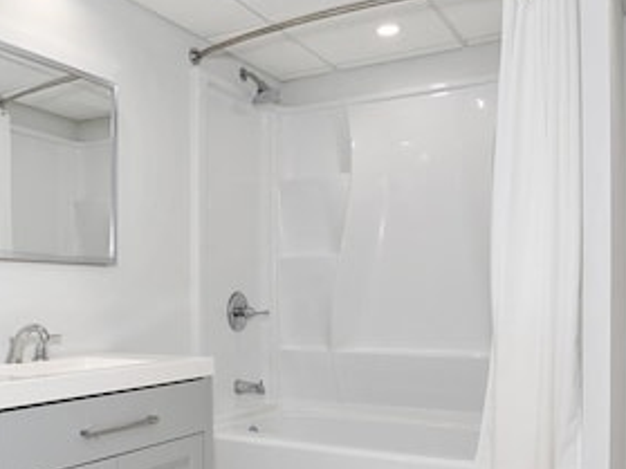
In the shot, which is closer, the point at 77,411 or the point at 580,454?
the point at 77,411

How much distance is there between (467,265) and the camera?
10.8 ft

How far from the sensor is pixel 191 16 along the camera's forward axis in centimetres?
284

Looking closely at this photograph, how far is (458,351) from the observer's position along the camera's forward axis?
3.26 meters

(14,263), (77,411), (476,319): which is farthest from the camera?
(476,319)

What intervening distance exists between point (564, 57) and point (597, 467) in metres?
1.19

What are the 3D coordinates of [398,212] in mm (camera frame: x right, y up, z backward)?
(378, 92, -3444)

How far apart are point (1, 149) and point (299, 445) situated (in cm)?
148

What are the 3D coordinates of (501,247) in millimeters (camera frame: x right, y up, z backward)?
(562, -51, -2304)

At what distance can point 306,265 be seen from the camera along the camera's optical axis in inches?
139

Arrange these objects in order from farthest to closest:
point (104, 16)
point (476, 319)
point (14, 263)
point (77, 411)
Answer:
point (476, 319) > point (104, 16) > point (14, 263) > point (77, 411)

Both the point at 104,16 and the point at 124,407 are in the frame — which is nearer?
the point at 124,407

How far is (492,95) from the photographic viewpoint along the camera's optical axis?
3318mm

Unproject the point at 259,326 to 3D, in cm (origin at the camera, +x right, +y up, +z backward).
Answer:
(-27, -45, -347)

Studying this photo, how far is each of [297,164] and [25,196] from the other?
174 cm

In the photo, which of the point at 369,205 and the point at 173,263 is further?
the point at 369,205

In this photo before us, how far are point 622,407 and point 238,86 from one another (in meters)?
2.05

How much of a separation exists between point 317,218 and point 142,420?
1.87m

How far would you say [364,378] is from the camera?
11.2 ft

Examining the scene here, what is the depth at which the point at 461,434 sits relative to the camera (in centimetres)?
311

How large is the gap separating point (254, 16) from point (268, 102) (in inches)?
27.2

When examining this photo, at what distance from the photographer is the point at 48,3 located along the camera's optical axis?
2.26 metres

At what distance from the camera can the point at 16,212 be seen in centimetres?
210
